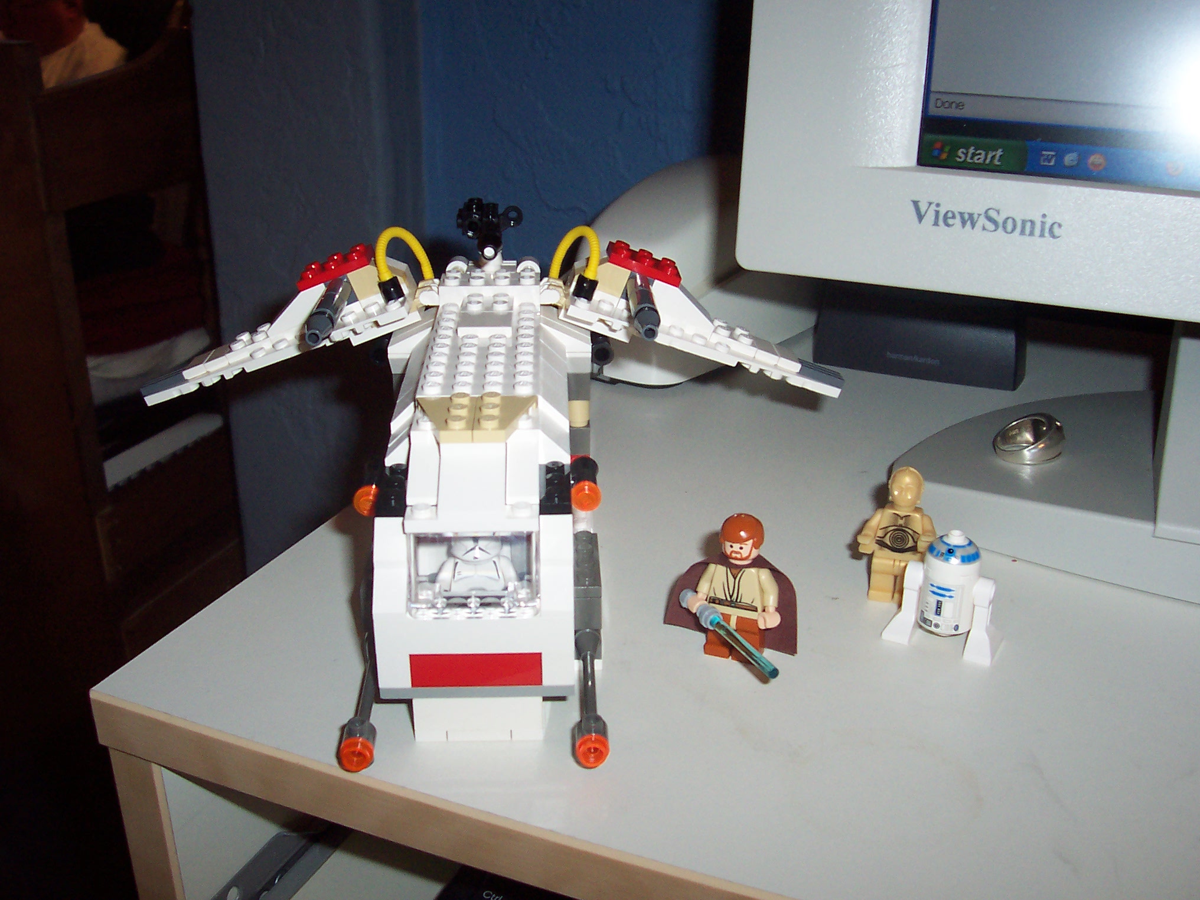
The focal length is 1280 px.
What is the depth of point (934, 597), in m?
0.349
